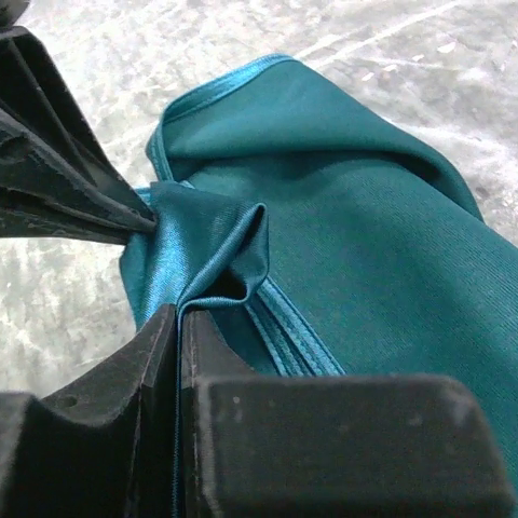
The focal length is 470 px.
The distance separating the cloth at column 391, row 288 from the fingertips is 6.6 centimeters.
